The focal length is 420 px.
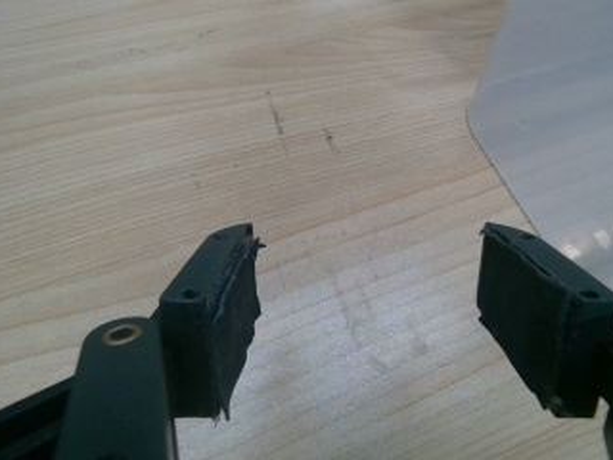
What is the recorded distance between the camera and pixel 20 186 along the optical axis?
188mm

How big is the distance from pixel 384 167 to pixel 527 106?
0.203 feet

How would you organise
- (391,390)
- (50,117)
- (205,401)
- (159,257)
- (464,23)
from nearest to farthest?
(205,401), (391,390), (159,257), (50,117), (464,23)

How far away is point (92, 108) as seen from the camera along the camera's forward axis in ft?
0.684

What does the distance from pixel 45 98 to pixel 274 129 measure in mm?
118

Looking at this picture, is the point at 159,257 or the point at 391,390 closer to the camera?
the point at 391,390

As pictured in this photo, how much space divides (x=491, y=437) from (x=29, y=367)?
0.162m

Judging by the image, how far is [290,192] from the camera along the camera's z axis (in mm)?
182

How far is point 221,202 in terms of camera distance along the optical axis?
181mm

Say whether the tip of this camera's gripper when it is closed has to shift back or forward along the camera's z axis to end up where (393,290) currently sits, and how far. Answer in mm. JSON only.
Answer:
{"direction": "forward", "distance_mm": 46}

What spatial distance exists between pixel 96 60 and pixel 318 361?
194mm

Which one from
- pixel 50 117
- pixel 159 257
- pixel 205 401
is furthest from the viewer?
pixel 50 117

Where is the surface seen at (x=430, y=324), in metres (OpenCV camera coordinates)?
(0.046, 0.035, 0.152)

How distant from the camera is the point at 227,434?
0.455 feet

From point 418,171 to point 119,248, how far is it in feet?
0.431

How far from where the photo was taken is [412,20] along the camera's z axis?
9.16 inches

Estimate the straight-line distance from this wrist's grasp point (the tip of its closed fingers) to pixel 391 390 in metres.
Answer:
0.058

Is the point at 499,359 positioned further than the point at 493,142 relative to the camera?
No

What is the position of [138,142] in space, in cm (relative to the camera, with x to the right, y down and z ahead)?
(-7.8, -4.1, 19.7)

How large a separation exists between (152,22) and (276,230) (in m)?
0.153

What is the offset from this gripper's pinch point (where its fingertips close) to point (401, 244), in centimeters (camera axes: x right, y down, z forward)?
(2.4, -0.1, 5.5)

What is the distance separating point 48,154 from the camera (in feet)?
0.643

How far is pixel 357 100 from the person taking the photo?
206mm

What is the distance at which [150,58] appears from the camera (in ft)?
0.734

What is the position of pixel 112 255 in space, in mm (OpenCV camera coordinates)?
(-78, 10, 171)

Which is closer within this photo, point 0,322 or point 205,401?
point 205,401

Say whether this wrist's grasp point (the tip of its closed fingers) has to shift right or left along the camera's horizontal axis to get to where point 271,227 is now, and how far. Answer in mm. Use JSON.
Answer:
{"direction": "left", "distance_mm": 29}
